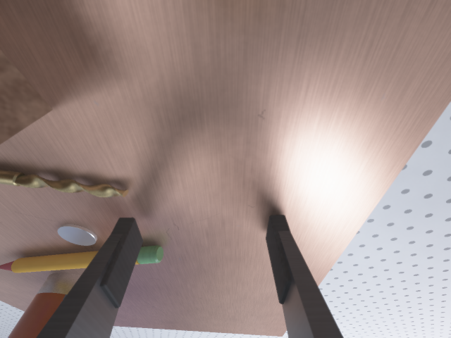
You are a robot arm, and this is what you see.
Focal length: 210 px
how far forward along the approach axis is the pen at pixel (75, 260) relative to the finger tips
About 0.8 cm.
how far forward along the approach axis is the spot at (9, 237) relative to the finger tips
About 1.7 cm.
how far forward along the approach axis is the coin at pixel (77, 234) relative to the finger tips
About 1.0 cm.
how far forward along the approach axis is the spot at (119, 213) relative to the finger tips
About 0.7 cm.
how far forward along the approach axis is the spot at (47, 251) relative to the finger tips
About 1.8 cm.
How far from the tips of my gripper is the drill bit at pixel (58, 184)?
About 7.0 cm.
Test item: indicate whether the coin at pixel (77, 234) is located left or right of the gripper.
Left.
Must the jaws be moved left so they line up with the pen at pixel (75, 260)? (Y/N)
Y.
